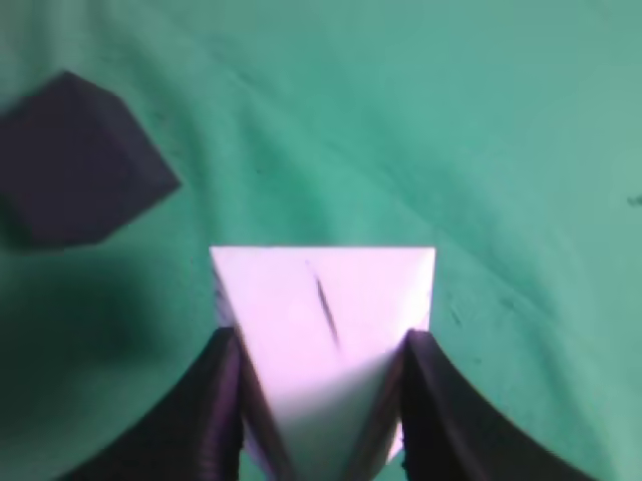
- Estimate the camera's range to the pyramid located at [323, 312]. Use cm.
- about 10.9 cm
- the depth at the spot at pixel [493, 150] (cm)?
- about 28.1 cm
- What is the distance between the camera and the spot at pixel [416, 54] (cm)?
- about 28.0 cm
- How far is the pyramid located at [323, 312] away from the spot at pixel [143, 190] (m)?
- about 0.178 m
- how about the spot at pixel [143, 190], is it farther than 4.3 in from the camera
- yes
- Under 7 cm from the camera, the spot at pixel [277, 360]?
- no
